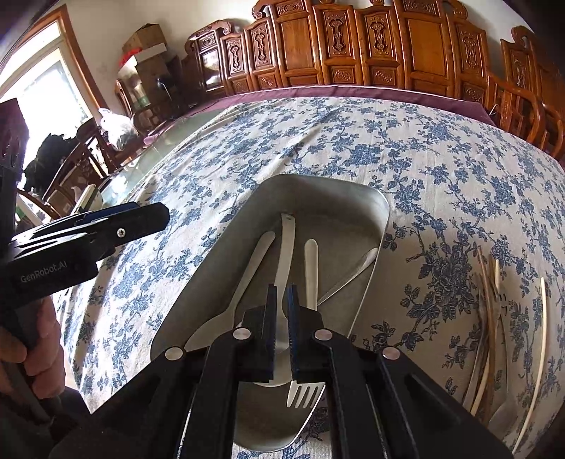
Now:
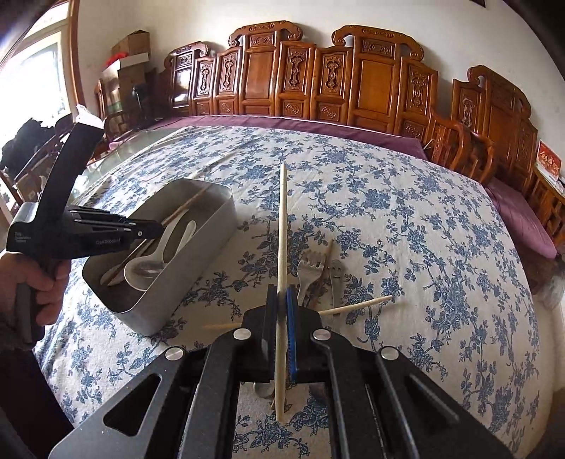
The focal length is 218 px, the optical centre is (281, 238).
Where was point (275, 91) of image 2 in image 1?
[320, 59]
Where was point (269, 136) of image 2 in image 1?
[349, 106]
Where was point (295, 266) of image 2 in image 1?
[467, 299]
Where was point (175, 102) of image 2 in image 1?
[207, 86]
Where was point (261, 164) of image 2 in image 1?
[363, 142]
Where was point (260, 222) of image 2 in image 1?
[408, 234]
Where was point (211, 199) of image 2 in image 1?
[335, 204]
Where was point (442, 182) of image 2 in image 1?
[536, 163]
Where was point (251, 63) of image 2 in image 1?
[285, 32]
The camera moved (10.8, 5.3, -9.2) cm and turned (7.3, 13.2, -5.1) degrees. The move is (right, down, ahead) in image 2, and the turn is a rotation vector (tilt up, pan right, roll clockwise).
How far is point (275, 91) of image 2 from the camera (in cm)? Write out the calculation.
Same point in image 1: (320, 59)
Lens distortion: too large to triangulate
Depth ≈ 110.1 cm
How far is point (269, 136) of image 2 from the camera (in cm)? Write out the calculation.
Same point in image 1: (349, 106)
Lens distortion: too large to triangulate
Depth ≈ 56.4 cm
